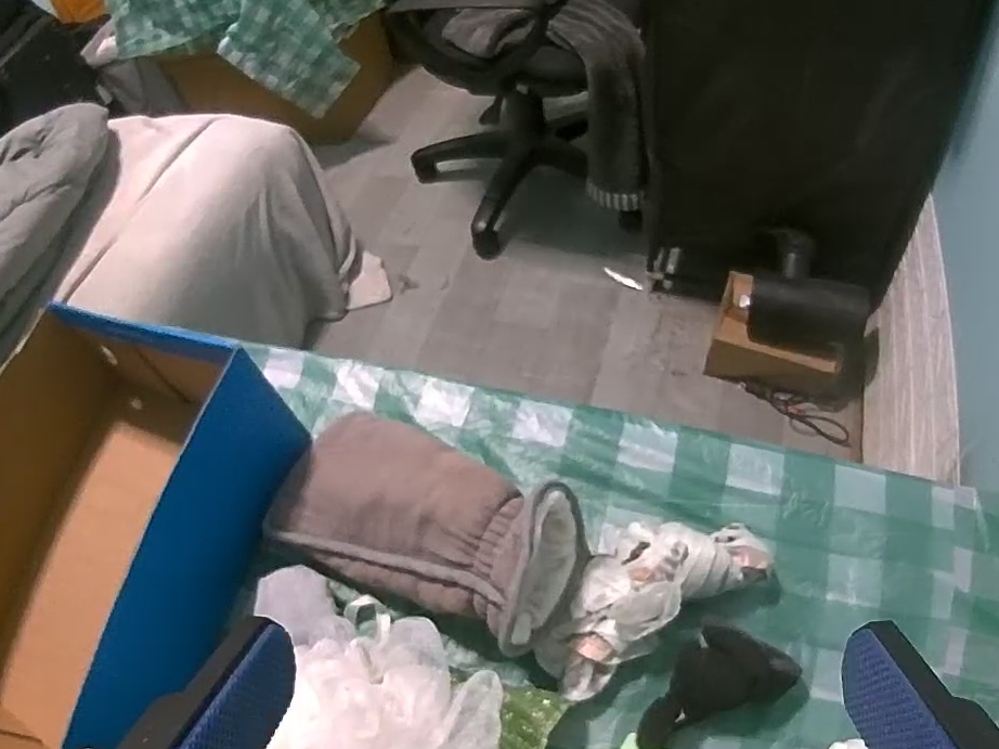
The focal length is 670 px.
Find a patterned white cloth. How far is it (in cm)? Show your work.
Location: (660, 585)
Opposite edges: (535, 658), (728, 526)
Size in pixels = √((728 - 535)² + (658 - 526)²) = 234 px
True size ≈ 13.0 cm
Distance = focal length × true size / size in pixels = 670 × 13.0 / 234 = 37.2 cm
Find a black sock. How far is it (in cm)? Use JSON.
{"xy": [715, 676], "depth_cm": 32.9}
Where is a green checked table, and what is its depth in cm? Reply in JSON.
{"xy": [921, 562], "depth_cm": 37.8}
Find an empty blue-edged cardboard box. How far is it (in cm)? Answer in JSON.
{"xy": [53, 520], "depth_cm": 41.6}
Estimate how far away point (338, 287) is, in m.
1.374
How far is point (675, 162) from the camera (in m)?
1.053
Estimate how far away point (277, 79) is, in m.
1.353
